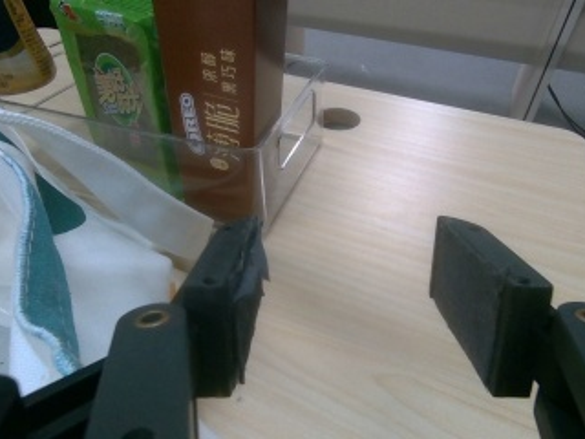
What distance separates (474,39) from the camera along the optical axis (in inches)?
54.50

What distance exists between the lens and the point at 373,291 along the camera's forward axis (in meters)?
0.26

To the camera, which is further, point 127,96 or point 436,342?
point 127,96

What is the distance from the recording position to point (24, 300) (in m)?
0.10

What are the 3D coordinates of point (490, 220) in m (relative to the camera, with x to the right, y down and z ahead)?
(0.158, 0.001, 0.308)

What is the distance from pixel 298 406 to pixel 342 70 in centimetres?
211.4

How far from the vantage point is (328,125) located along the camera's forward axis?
16.48 inches

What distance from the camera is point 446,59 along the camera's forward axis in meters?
2.21

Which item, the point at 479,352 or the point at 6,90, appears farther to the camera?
the point at 6,90

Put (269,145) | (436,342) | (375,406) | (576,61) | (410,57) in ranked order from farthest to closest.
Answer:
1. (410,57)
2. (576,61)
3. (269,145)
4. (436,342)
5. (375,406)

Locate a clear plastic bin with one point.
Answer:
(295, 128)

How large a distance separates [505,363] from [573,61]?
161.2 centimetres

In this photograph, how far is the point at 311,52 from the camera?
2.27 meters

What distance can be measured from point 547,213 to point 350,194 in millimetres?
161

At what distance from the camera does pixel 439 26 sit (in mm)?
1410

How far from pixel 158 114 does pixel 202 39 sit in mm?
77

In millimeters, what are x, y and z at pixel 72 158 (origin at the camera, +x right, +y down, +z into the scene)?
(-79, -22, 146)

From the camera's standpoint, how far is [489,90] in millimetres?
1943
